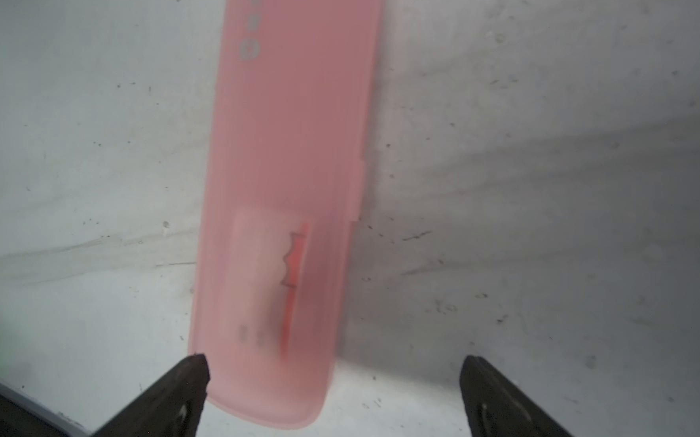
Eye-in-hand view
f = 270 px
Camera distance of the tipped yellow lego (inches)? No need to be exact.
The camera can't see the tipped yellow lego from here.

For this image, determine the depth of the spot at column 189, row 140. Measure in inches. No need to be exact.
~6in

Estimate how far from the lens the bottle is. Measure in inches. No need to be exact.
This image doesn't seem to have a bottle in it.

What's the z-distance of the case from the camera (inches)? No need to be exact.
~5in

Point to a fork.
This image doesn't seem to have a fork in it.

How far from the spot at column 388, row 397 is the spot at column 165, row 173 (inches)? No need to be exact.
~6in

